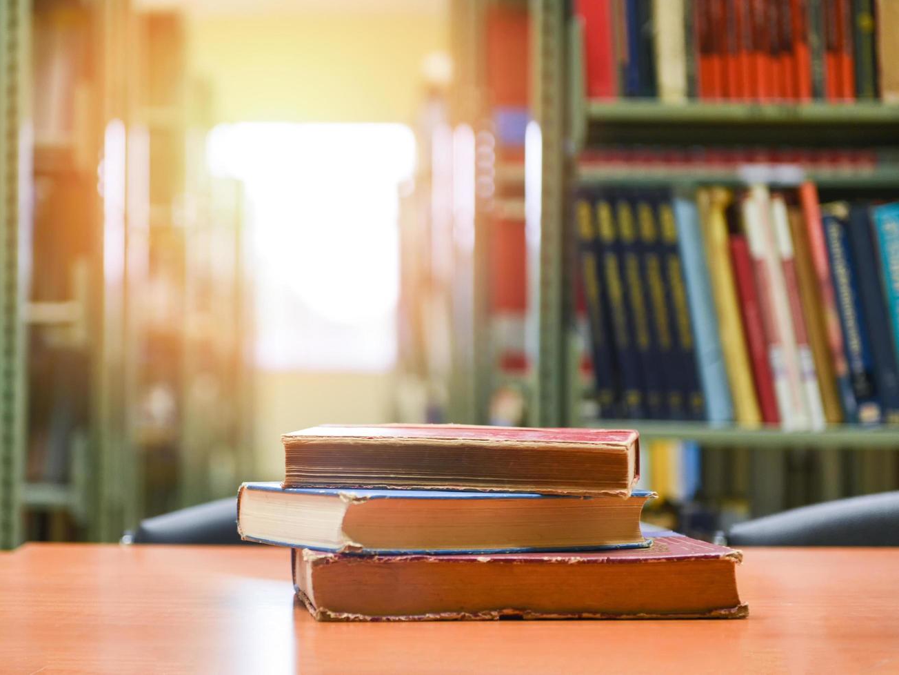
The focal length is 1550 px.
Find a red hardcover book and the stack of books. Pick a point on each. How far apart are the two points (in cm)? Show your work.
Red hardcover book: pixel (523, 585), depth ≈ 85.5 cm
Stack of books: pixel (480, 526), depth ≈ 86.0 cm
Difference across the image ≈ 4.0 cm
Depth difference = 86.0 - 85.5 = 0.5 cm
Total distance = sqrt(difference across the image^2 + depth difference^2) = sqrt(4.0^2 + 0.5^2) = 4.0 cm
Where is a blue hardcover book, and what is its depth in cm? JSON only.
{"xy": [436, 519], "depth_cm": 85.6}
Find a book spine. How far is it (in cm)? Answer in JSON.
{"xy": [773, 306], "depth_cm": 146.0}
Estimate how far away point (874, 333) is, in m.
1.451
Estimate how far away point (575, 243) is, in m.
1.490
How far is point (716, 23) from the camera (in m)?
1.493
